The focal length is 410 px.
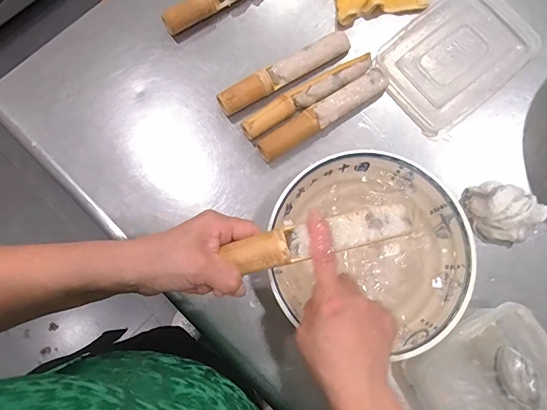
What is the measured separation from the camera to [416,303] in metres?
0.45

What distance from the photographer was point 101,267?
12.80 inches

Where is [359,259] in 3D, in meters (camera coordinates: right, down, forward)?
(0.101, 0.064, 0.481)

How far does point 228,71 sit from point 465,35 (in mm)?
348

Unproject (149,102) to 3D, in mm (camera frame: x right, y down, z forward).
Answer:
(-168, -139, 555)

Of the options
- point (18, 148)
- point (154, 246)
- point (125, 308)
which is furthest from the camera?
point (18, 148)

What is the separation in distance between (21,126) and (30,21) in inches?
47.61

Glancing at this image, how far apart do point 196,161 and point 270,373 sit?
0.28 metres

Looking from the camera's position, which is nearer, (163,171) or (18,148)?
(163,171)

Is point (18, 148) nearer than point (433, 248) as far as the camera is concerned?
No

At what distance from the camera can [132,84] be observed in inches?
21.83

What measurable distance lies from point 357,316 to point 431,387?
23.0cm

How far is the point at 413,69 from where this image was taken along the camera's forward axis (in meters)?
0.59

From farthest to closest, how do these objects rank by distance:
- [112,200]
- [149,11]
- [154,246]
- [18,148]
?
[18,148] → [149,11] → [112,200] → [154,246]

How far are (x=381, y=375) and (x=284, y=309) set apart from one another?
0.12m

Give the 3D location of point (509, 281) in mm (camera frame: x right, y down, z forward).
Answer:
(302, 98, 524)

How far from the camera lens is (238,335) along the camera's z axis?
494mm

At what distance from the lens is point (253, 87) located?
52.9cm

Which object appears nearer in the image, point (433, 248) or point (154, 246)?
point (154, 246)

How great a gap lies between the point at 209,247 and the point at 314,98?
0.28 m

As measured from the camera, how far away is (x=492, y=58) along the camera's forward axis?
587mm

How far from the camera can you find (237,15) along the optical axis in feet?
1.92

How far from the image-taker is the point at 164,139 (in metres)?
0.54
